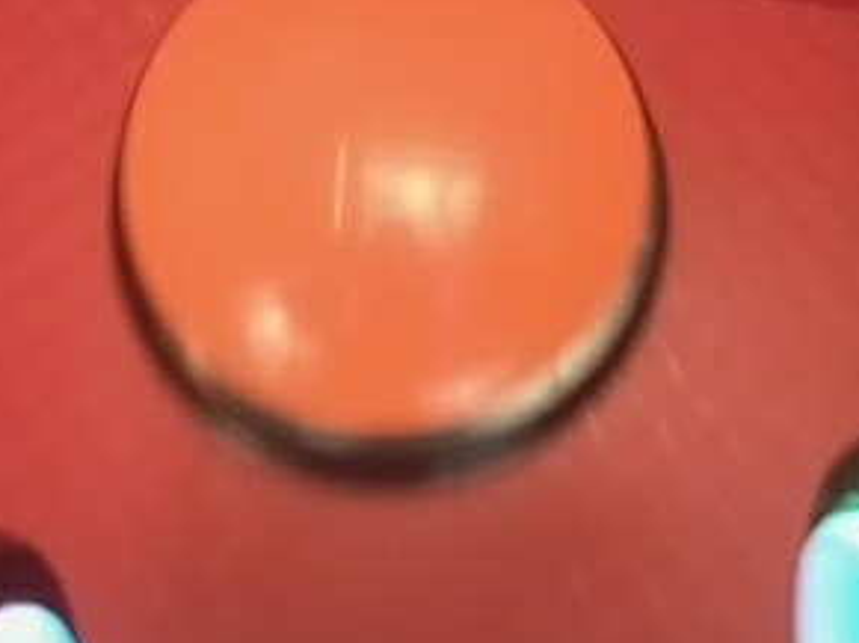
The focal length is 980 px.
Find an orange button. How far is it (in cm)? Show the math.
Position in the image: (383, 182)
Edges: (117, 186), (659, 186)
Apparent size = 659 - 117 = 542 px
Physical size ~ 7.2 cm
Depth = focal length * physical size / apparent size = 980 * 7.2 / 542 = 13.0 cm
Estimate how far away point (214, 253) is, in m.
0.13
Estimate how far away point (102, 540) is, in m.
0.15
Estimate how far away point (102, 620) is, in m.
0.15
